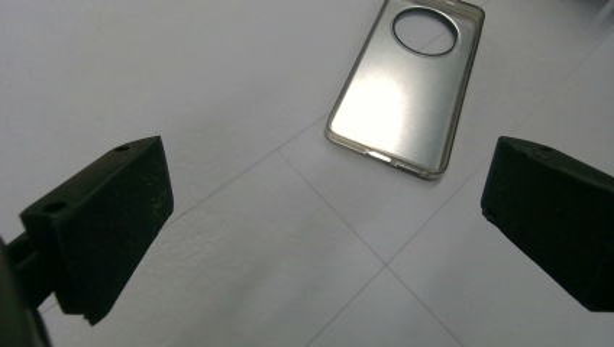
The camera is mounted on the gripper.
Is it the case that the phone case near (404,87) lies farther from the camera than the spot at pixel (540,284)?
Yes
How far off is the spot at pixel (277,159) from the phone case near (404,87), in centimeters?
Roughly 10.8 cm.
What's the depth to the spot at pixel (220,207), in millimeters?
Somewhere near 177 mm.
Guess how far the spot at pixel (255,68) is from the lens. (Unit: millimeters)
About 223 mm from the camera.
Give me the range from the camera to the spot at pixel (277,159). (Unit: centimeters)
The spot at pixel (277,159) sits about 19.4 cm away.
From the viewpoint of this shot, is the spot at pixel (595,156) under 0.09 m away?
No
